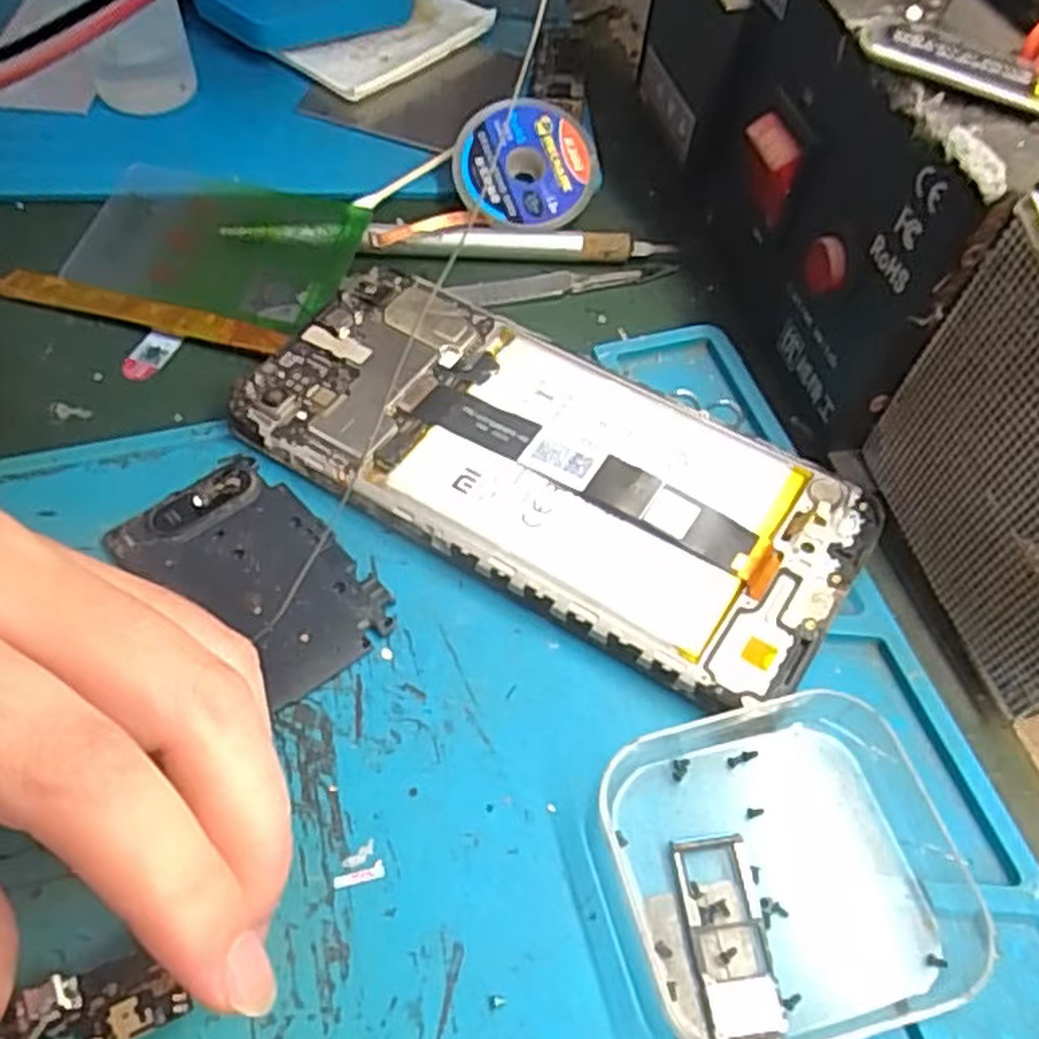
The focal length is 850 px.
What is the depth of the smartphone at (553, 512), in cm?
22.1
